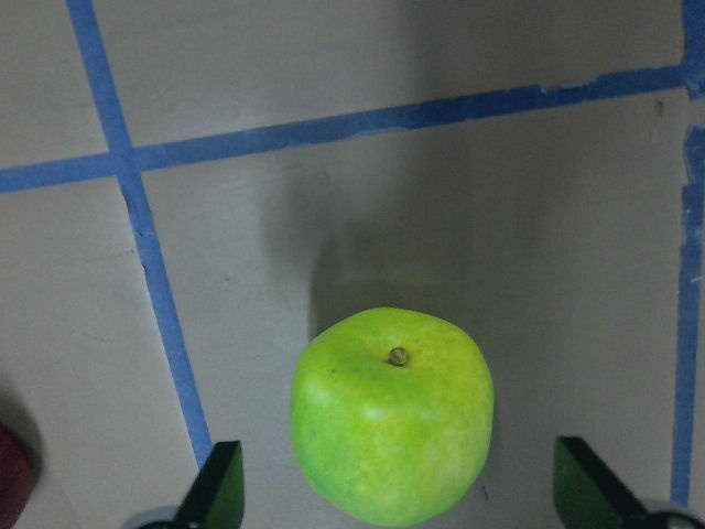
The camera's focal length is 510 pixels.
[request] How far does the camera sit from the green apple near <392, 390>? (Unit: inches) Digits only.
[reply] 6.8
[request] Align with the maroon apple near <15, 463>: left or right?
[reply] left
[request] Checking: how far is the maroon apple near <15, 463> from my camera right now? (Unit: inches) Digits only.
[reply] 9.5
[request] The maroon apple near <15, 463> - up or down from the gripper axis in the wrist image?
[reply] down
